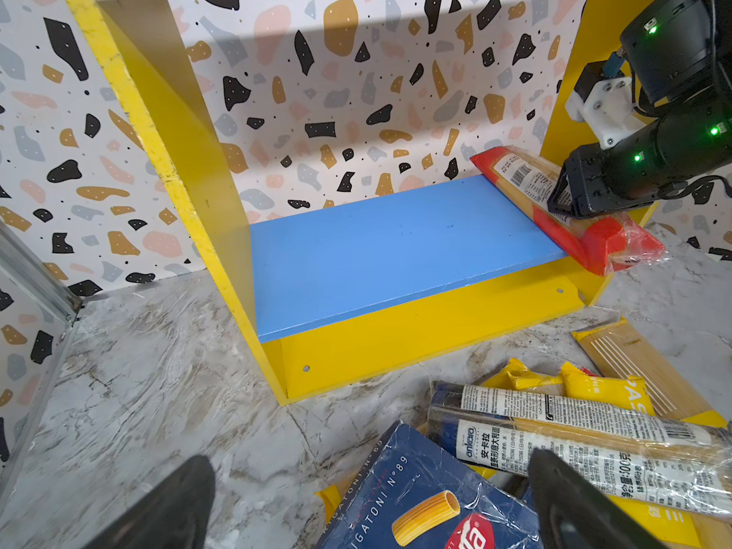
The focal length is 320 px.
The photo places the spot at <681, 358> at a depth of 437mm.
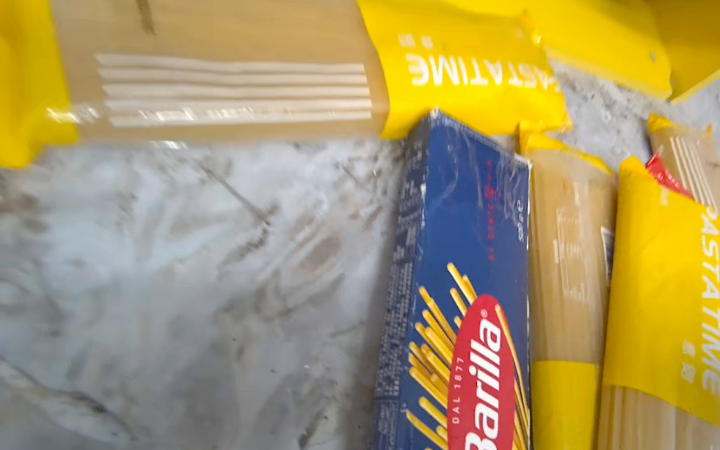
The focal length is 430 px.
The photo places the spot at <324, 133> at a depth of 223mm.
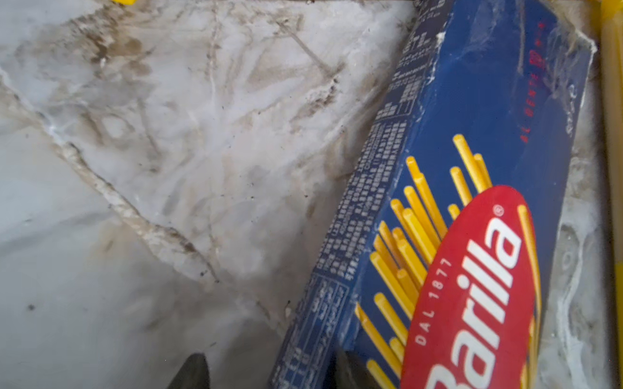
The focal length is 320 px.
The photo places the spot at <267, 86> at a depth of 133mm.
